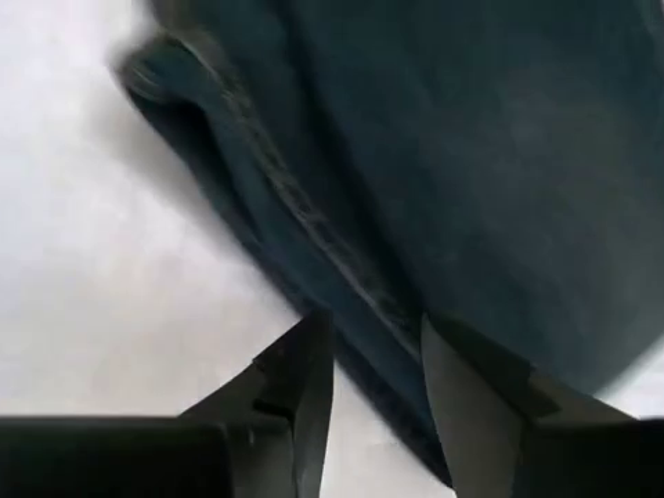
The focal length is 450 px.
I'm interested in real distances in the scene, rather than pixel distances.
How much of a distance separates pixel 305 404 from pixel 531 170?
175 millimetres

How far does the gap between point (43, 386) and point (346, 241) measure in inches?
4.36

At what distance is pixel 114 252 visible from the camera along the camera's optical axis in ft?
0.489

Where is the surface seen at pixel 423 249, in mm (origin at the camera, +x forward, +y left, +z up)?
(178, -36, 0)

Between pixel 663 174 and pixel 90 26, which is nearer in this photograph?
pixel 90 26

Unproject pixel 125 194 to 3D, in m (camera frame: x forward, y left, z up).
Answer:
(0.152, 0.071, 0.019)

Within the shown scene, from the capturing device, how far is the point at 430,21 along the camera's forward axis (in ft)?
0.633

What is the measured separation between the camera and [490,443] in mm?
68

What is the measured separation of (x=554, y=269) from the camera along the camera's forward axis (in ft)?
0.653

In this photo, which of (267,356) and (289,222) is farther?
(289,222)

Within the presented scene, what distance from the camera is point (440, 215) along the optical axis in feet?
0.598

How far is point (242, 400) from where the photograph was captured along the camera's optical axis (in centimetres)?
6.2

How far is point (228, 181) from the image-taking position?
0.161 metres

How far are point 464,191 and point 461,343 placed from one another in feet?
0.383

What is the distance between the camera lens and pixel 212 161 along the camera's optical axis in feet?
0.523

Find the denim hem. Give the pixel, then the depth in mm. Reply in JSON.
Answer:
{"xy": [302, 220], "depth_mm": 164}

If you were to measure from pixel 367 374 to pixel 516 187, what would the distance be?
0.341 ft

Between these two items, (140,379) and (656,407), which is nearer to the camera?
(140,379)
